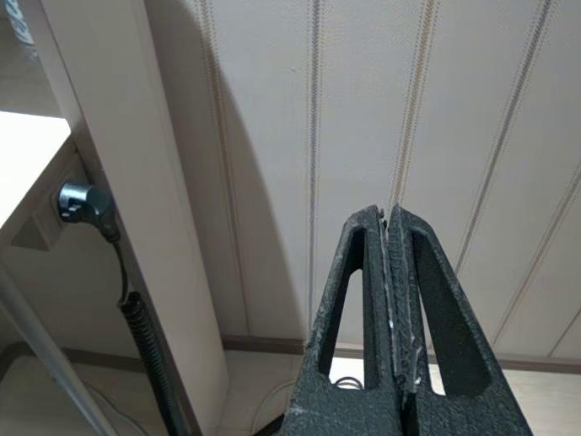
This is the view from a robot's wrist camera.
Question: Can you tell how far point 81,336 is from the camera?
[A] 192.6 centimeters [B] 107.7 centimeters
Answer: B

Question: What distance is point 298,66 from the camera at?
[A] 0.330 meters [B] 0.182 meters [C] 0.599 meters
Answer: C

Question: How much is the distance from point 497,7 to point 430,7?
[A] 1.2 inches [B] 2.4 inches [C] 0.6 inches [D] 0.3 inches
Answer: B

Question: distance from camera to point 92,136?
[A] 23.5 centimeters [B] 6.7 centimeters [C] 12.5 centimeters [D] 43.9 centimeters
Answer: D

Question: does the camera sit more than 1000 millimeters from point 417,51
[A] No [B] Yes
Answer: A

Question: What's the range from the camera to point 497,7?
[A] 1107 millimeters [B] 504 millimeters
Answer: B

